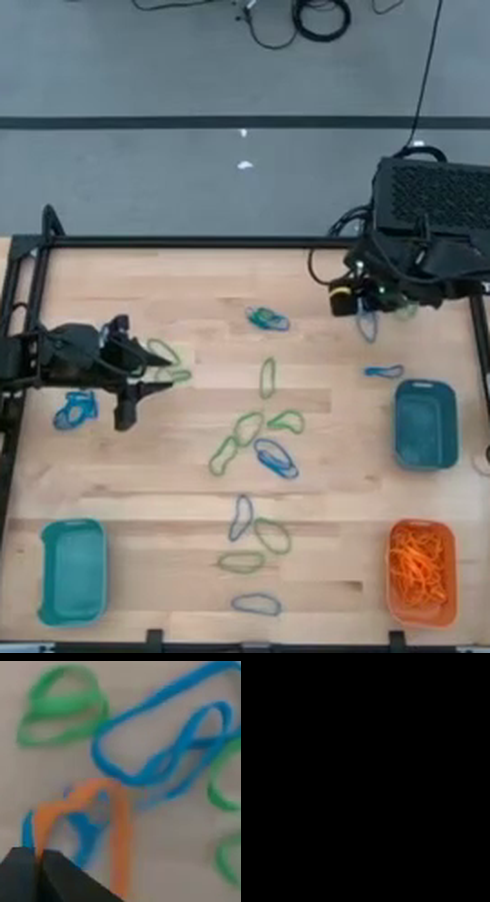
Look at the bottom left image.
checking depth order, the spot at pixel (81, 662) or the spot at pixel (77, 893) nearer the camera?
the spot at pixel (77, 893)
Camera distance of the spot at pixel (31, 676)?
20.4 centimeters
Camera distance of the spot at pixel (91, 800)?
20.2 centimeters
